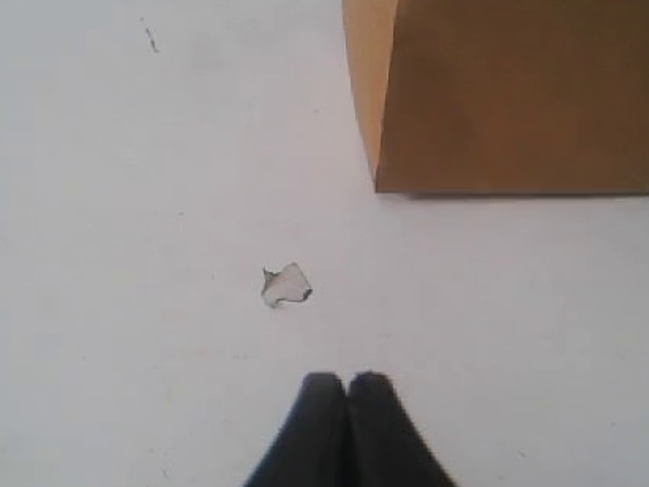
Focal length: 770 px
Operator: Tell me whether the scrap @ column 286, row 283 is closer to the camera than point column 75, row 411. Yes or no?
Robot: No
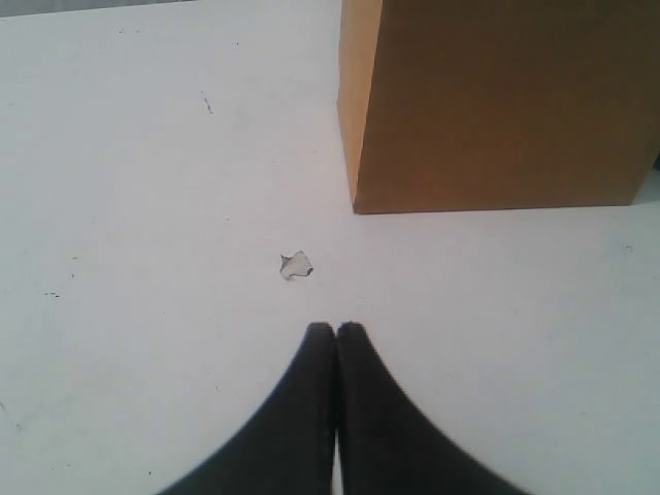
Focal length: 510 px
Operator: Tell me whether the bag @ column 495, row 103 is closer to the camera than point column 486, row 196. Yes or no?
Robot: Yes
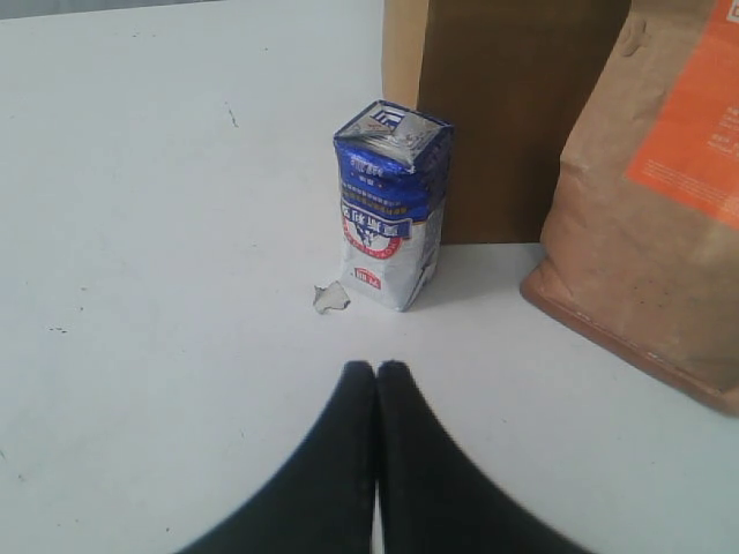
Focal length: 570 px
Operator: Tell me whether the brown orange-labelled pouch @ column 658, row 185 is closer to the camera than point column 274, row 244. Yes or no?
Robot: Yes
